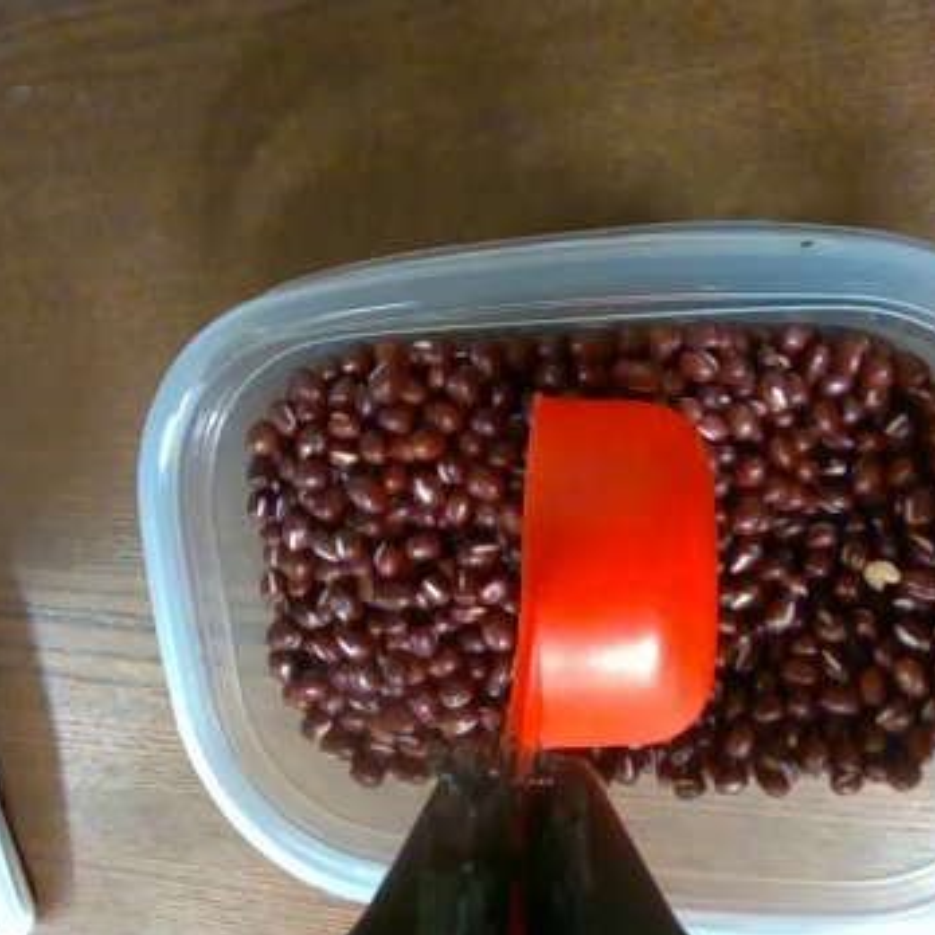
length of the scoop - 52 mm
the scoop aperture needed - 29 mm
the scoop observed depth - 123 mm
